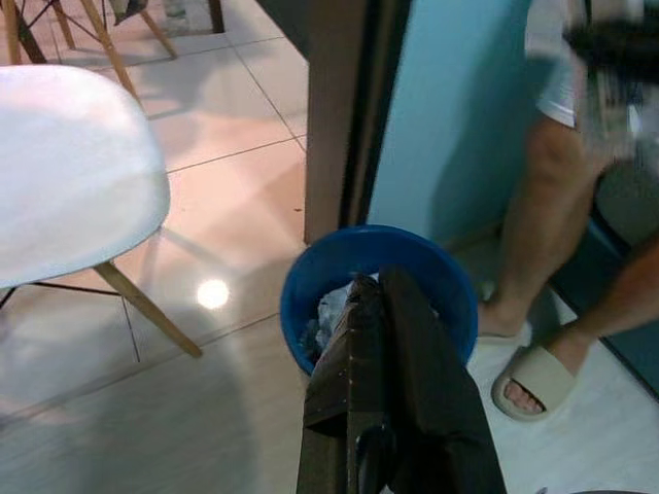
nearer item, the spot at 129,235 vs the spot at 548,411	The spot at 129,235.
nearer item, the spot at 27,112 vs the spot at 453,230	The spot at 27,112.
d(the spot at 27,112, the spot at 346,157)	493 millimeters.
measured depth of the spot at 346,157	659 millimeters.
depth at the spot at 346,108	602 millimeters.
